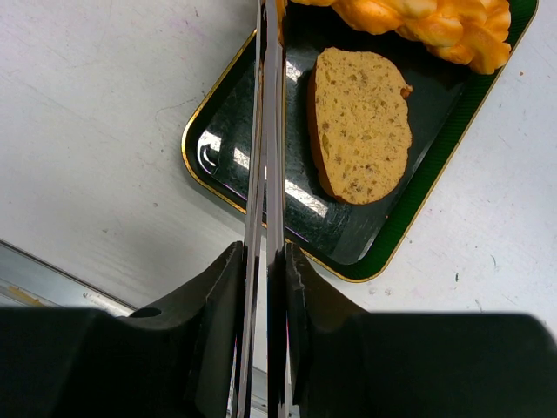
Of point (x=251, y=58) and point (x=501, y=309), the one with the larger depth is point (x=501, y=309).
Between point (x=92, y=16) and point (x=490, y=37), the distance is twenty-nine centimetres.
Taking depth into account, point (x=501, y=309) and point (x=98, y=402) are thirty-nine centimetres apart.
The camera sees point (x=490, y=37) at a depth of twenty-six centimetres.
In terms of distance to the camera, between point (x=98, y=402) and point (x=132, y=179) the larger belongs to point (x=132, y=179).
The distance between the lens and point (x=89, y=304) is twenty-four centimetres.
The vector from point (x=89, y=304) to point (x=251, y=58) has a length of twenty-one centimetres.
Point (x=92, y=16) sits twenty-three centimetres from the camera.
